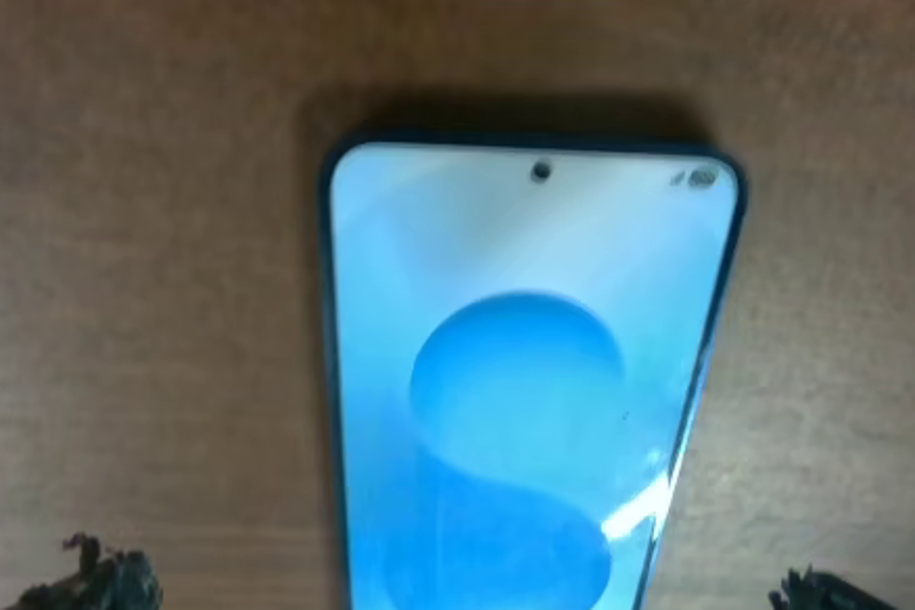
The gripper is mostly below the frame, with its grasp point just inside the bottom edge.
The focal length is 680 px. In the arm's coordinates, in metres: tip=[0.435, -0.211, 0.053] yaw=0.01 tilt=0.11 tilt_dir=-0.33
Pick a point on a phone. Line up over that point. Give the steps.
Phone: at (529, 253)
Spot straight below the gripper: (450, 405)
Gap right in the image ≈ 0.014 m
Gap up in the image ≈ 0.033 m
Image right, in the arm's axes = (cos(yaw), sin(yaw)) = (cos(0.01), sin(0.01)) = (1.000, 0.010)
Image up, in the arm's axes = (-sin(yaw), cos(yaw)) = (-0.010, 1.000)
Move = gap right · image right + gap up · image up = 0.014 · (1.000, 0.010) + 0.033 · (-0.010, 1.000) = (0.014, 0.033) m
Target = tip + move = (0.435, -0.211) + (0.014, 0.033) = (0.449, -0.178) m
Length of the move = √(0.014² + 0.033²) = 0.036 m
Lined up already (within 0.02 m)? 0.036 ≥ 0.02, so no
